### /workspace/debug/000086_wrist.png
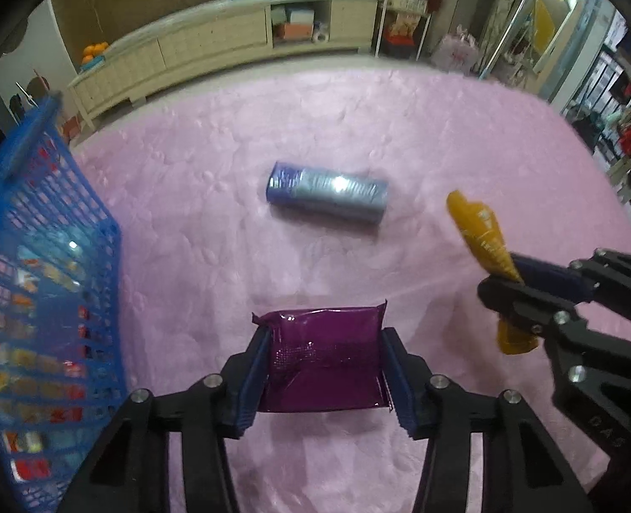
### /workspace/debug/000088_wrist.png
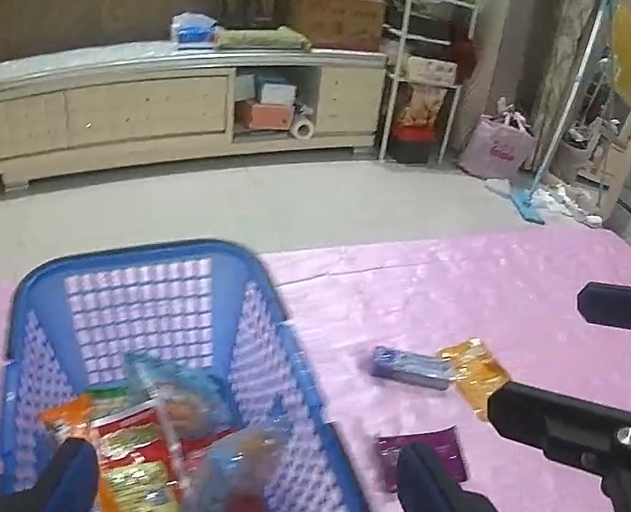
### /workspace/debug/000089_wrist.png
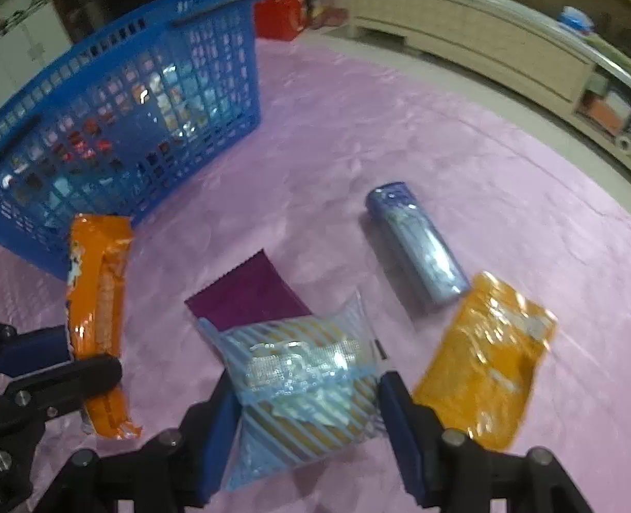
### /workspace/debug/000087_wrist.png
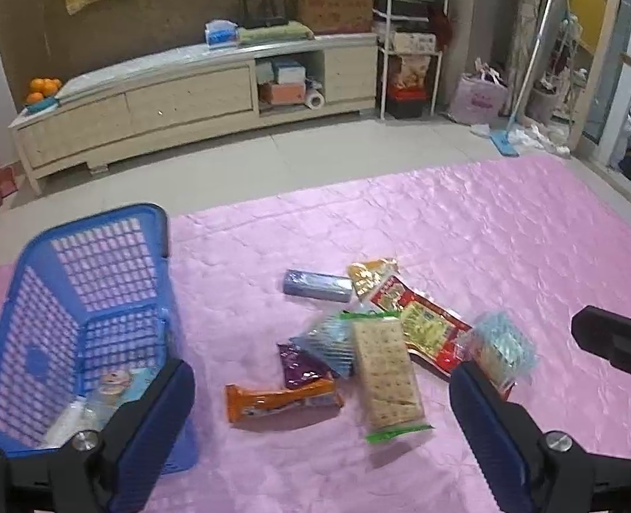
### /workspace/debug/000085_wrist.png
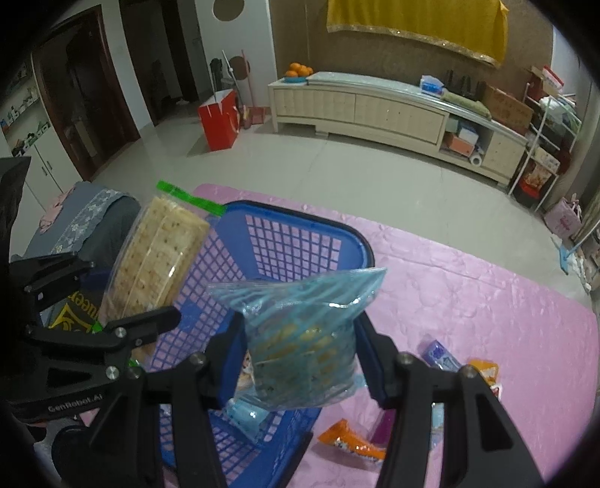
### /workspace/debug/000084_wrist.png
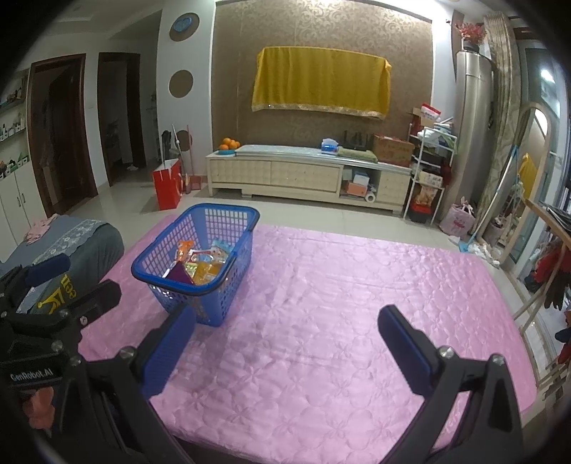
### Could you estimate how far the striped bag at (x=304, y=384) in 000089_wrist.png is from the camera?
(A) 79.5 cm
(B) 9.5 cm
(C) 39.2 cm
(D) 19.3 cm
(B)

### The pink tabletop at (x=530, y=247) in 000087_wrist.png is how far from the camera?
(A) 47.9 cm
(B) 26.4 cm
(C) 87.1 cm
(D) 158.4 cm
(A)

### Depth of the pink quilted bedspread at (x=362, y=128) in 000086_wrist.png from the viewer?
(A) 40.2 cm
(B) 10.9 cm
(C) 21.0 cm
(C)

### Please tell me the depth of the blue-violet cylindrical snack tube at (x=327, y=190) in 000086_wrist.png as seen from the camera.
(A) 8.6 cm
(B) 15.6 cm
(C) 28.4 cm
(B)

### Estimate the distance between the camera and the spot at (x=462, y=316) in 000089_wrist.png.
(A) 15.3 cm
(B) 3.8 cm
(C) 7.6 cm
(A)

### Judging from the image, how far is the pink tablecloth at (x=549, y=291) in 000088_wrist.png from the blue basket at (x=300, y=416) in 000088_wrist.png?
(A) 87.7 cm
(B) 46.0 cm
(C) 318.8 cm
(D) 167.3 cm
(B)

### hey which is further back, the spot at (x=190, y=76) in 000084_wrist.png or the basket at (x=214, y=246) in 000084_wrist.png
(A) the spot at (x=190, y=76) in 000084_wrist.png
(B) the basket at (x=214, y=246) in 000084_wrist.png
(A)

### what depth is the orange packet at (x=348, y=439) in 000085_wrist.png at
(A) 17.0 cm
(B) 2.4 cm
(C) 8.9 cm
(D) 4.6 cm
(A)

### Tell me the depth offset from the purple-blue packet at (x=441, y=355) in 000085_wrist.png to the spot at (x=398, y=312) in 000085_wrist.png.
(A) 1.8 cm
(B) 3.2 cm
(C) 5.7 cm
(C)

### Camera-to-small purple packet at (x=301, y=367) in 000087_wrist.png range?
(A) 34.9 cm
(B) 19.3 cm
(A)

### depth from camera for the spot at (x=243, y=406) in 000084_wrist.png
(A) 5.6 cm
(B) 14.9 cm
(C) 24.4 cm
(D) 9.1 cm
(C)

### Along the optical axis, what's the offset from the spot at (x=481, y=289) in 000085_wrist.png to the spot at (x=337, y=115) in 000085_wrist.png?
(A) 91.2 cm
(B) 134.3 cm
(A)

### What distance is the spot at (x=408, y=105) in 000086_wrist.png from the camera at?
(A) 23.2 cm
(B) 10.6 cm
(A)

